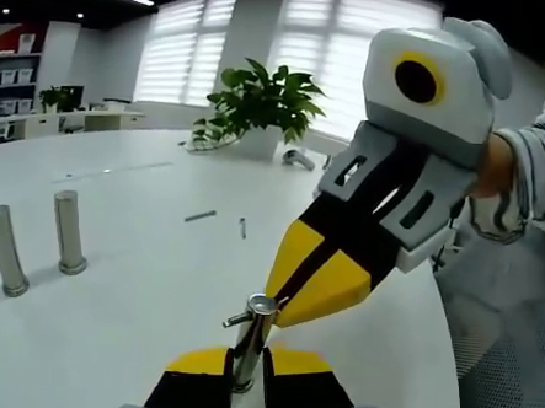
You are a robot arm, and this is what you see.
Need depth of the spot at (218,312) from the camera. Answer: 0.175 metres
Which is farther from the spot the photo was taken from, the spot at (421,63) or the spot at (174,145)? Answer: The spot at (174,145)
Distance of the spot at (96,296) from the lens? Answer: 0.148 metres
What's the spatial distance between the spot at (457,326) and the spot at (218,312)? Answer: 0.280 metres
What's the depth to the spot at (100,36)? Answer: 3.704 metres
